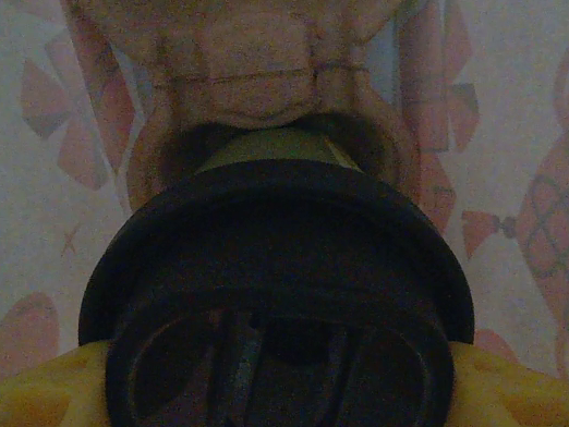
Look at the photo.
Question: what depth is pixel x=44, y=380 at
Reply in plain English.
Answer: Approximately 7.3 cm.

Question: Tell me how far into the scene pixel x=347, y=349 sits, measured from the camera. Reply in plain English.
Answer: It's 7.4 cm away.

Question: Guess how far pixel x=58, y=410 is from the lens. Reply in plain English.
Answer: I'd estimate 6.9 cm.

